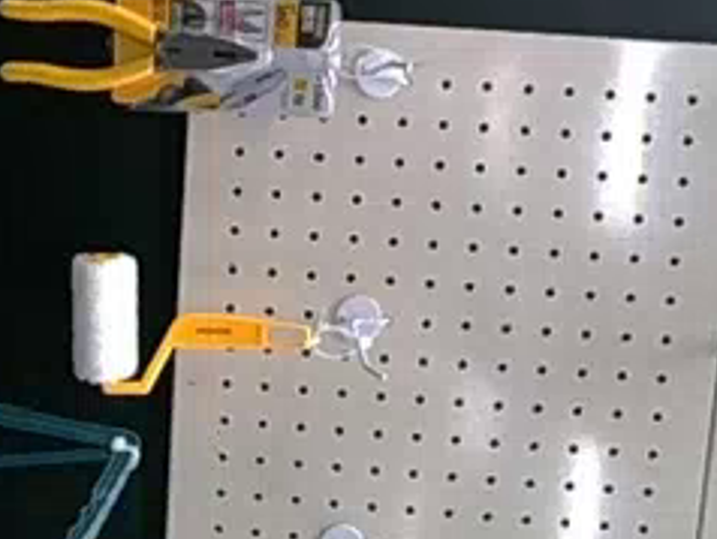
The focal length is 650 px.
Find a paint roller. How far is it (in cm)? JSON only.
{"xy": [103, 272], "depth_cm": 42.2}
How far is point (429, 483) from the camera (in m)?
0.487
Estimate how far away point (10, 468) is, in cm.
54.0
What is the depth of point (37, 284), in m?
0.530
